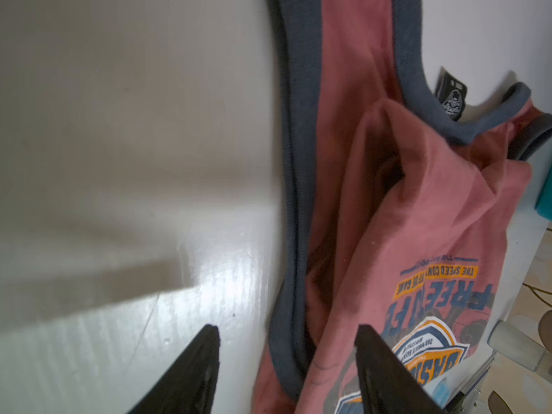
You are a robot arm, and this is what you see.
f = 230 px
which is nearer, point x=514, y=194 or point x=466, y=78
point x=466, y=78
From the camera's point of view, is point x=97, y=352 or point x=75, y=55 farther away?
point x=97, y=352
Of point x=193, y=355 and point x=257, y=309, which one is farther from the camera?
point x=257, y=309
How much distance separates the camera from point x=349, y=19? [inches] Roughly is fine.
4
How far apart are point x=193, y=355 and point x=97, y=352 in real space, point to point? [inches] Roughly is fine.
2
